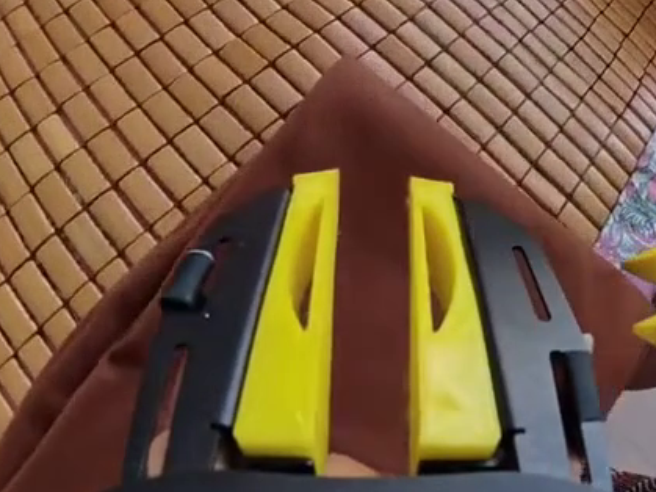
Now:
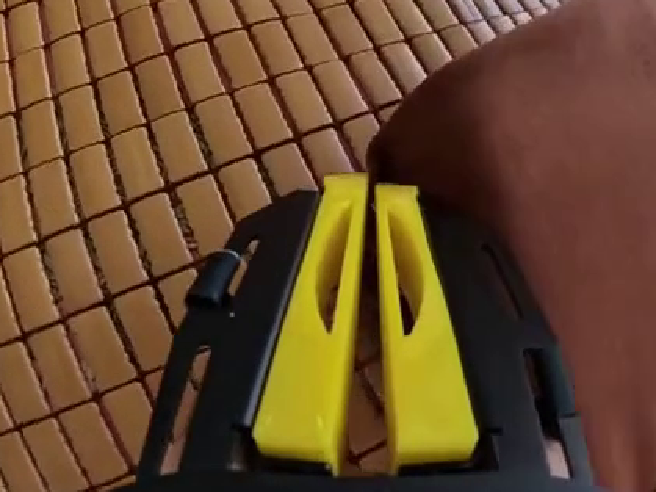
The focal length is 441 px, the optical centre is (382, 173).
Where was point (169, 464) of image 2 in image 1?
on the gripper
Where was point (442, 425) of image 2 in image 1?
moved
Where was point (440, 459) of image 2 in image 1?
on the gripper
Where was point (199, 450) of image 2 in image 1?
on the gripper
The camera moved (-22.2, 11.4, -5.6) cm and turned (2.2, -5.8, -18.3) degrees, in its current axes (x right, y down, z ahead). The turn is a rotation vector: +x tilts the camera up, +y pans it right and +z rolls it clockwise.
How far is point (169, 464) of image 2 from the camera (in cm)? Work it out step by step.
In image 1: it moves with the camera, so can't triangulate
Depth ≈ 5.6 cm
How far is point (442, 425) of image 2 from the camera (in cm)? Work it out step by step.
In image 1: it moved, so can't triangulate
Depth ≈ 6.3 cm
